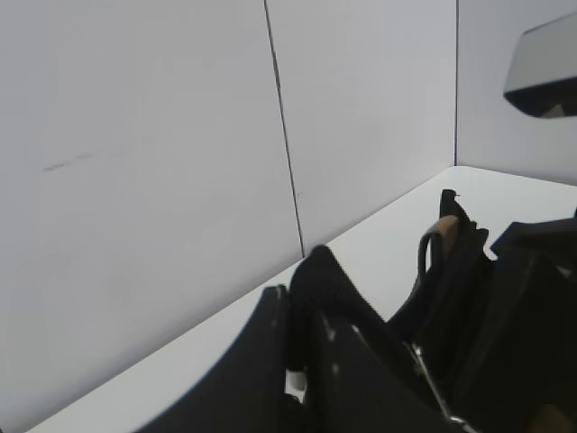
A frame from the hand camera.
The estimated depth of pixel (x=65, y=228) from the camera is 43.4 centimeters.
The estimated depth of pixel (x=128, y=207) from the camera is 47.3 centimeters.
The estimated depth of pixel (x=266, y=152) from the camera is 58.6 centimeters.
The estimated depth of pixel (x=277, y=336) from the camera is 9.0 centimeters.
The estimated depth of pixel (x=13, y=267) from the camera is 40.9 centimeters.
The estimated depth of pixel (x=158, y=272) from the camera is 51.5 centimeters.
